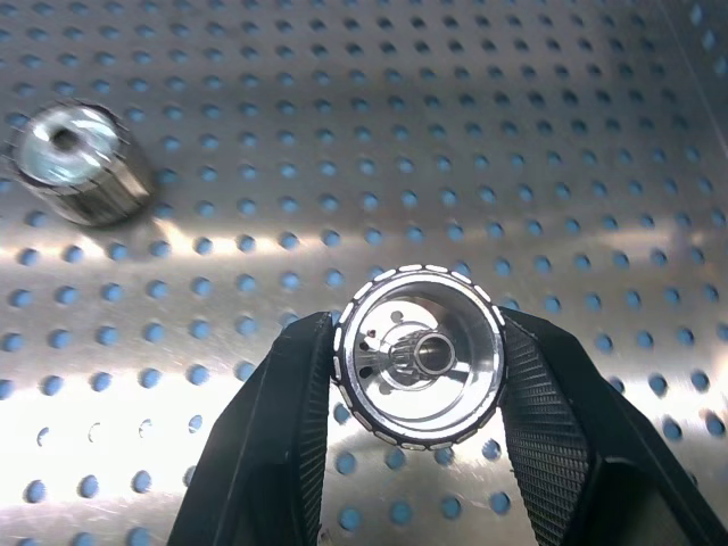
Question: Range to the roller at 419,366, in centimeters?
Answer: 9.0 centimeters, roughly.

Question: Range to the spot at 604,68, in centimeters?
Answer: 23.3 centimeters, roughly.

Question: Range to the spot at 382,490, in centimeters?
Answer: 15.2 centimeters, roughly.

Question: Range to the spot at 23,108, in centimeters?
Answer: 20.2 centimeters, roughly.

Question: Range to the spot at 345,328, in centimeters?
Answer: 9.5 centimeters, roughly.

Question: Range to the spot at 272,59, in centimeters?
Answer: 22.2 centimeters, roughly.

